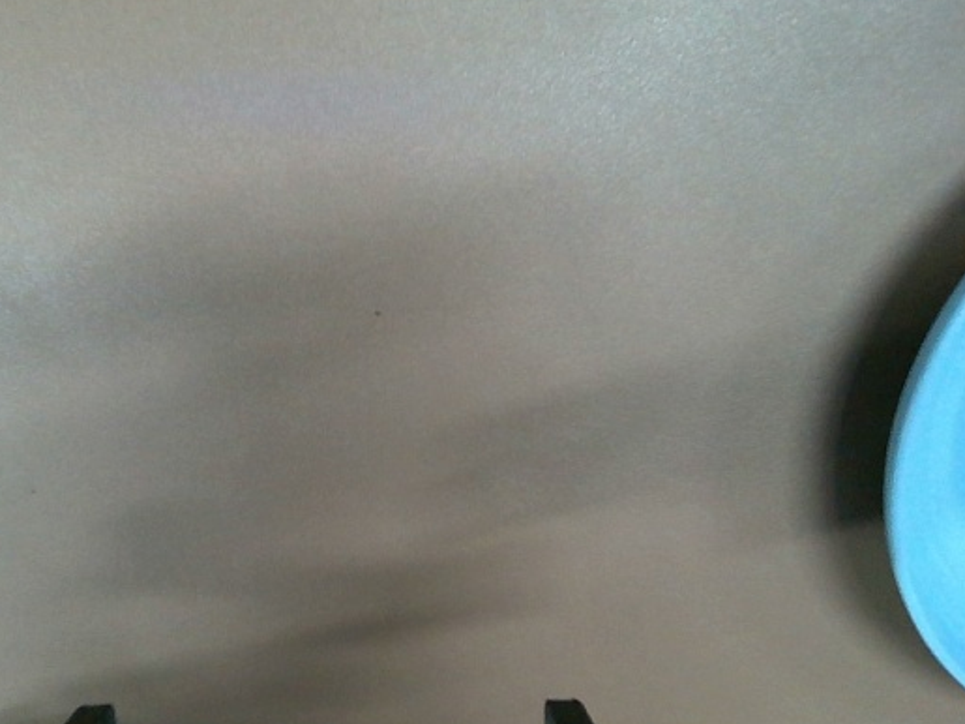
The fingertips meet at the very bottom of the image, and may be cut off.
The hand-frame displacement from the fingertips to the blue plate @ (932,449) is 15.9cm right, 5.6cm up and 3.4cm forward.
